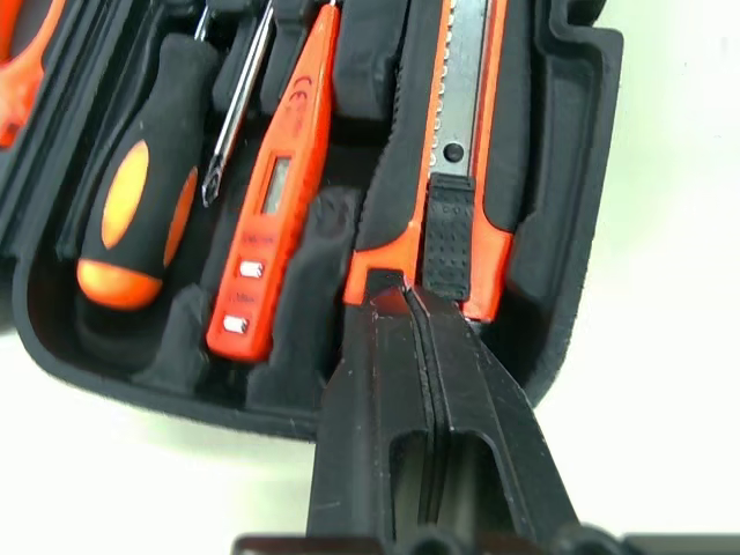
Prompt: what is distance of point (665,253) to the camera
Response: approximately 121mm

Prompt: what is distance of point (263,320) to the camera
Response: approximately 112mm

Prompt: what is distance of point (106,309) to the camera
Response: approximately 129mm

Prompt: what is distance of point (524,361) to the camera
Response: approximately 100mm

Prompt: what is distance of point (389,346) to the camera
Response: approximately 71mm

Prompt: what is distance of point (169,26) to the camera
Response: approximately 149mm

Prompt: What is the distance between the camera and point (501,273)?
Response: approximately 108mm

